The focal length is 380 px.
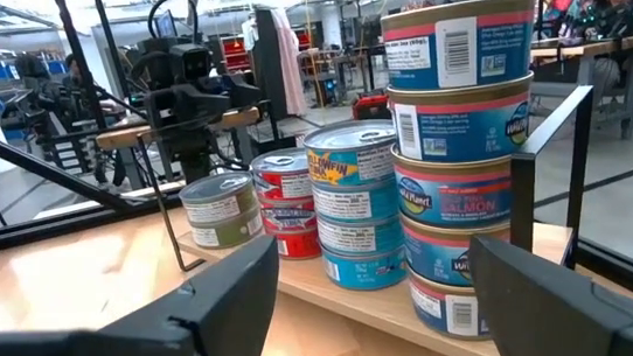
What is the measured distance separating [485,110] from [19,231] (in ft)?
2.523

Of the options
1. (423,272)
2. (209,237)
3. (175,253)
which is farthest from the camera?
(175,253)

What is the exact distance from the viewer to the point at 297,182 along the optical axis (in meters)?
0.354

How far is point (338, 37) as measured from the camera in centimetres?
462.2

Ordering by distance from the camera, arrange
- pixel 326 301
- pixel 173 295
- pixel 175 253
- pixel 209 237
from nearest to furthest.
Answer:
1. pixel 173 295
2. pixel 326 301
3. pixel 209 237
4. pixel 175 253

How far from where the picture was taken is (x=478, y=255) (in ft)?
0.336

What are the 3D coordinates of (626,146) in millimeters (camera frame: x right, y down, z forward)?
(2343, -238, 2728)

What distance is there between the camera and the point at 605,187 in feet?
7.231

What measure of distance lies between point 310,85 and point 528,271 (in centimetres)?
462.2

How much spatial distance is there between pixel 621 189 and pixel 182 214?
2.542 meters

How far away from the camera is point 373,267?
0.307m

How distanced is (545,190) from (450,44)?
2.501m

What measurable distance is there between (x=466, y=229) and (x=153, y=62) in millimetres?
491

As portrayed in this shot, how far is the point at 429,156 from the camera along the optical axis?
219 millimetres

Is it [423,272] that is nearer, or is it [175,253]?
[423,272]

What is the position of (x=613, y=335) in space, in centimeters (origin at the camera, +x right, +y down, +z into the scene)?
(4.6, 2.4, 5.5)

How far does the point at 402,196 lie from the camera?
25.1 centimetres

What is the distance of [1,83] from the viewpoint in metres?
3.970

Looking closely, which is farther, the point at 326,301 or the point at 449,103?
the point at 326,301

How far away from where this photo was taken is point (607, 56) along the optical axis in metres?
2.854

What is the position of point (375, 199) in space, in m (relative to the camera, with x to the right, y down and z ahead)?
(0.045, 0.016, 0.285)

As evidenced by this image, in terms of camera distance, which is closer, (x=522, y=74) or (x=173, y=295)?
(x=173, y=295)

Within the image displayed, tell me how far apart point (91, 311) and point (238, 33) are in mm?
4368
